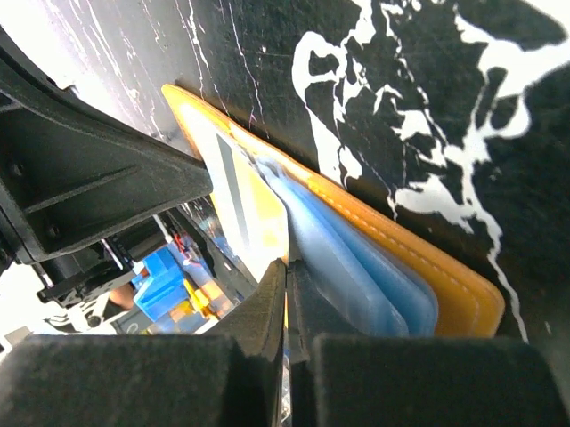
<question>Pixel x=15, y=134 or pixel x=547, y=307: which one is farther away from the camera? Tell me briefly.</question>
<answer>Ranking pixel x=15, y=134 and pixel x=547, y=307 by depth, the farther comes out as pixel x=15, y=134.</answer>
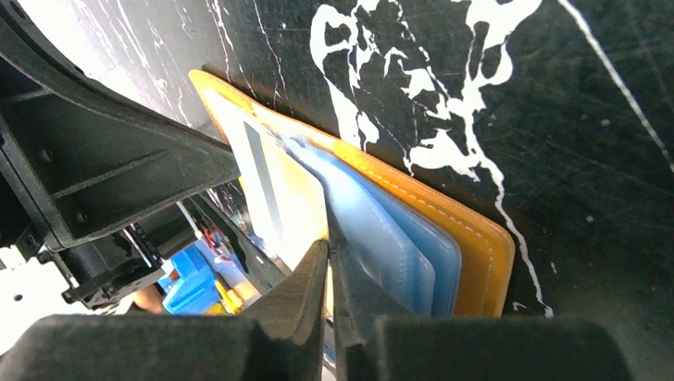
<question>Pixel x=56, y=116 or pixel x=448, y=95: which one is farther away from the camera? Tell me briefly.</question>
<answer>Ranking pixel x=56, y=116 and pixel x=448, y=95 by depth, the farther comes out as pixel x=56, y=116.</answer>
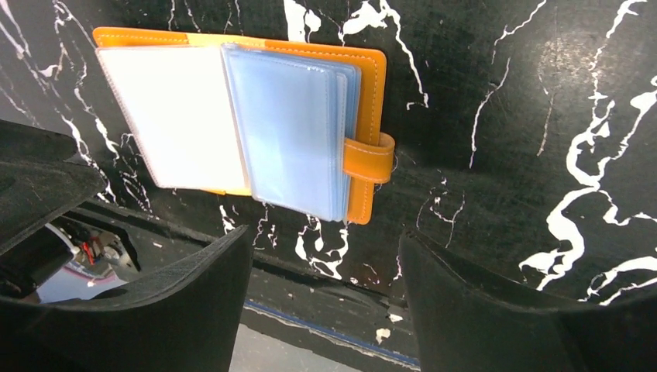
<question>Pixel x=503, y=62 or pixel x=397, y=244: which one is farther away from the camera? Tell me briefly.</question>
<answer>Ranking pixel x=503, y=62 and pixel x=397, y=244 by depth, the farther comes out as pixel x=397, y=244.</answer>
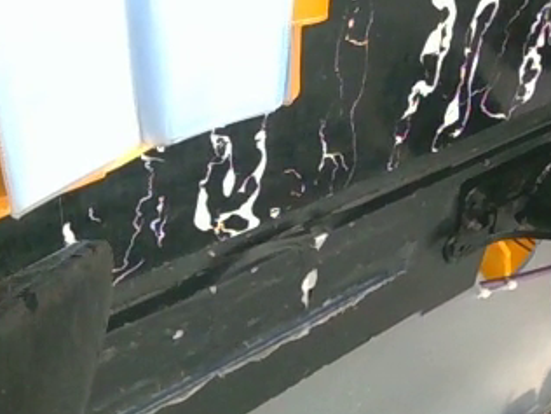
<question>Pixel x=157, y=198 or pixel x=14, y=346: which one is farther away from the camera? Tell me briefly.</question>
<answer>Ranking pixel x=157, y=198 and pixel x=14, y=346 by depth, the farther comes out as pixel x=157, y=198.</answer>
